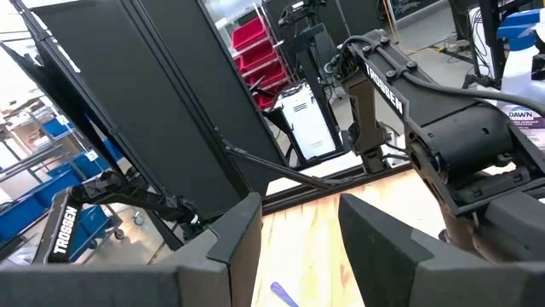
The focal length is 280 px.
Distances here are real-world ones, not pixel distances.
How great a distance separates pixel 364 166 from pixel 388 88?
469 mm

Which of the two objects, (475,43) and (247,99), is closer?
(247,99)

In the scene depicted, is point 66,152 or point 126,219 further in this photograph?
point 126,219

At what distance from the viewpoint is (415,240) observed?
6.8 cm

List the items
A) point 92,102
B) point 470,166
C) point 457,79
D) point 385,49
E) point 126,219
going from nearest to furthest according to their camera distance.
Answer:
point 470,166, point 385,49, point 92,102, point 457,79, point 126,219

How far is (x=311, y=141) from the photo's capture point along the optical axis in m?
2.258

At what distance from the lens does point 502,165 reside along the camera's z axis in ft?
0.724

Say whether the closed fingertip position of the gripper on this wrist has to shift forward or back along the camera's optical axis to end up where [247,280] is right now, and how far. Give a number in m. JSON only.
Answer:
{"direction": "back", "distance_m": 0.032}

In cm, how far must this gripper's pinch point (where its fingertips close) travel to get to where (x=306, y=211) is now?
64.9

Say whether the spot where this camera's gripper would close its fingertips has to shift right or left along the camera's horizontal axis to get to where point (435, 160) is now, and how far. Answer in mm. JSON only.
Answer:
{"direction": "right", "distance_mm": 124}

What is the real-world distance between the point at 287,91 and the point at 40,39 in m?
1.627

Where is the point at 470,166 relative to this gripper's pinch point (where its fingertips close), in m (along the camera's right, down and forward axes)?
(0.147, -0.010, 0.110)

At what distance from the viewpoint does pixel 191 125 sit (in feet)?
2.306

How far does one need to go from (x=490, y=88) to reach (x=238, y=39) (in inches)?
126.39

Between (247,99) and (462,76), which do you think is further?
(462,76)

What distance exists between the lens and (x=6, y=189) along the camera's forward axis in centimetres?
280.8

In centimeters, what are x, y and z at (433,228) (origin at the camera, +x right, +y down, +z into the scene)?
(30.0, 13.6, 51.3)

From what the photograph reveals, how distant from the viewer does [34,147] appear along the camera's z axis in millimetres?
3003

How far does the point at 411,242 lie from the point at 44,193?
12.051 feet

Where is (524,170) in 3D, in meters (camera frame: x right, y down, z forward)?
(0.195, 0.011, 0.213)

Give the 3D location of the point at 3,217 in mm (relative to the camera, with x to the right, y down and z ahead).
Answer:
(-2457, 559, 2497)

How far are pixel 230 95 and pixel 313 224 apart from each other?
46.85 inches

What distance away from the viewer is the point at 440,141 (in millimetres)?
223

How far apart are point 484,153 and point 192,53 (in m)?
1.515

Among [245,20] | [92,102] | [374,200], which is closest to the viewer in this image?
[374,200]

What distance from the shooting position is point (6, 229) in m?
2.504

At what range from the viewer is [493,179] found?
219 millimetres
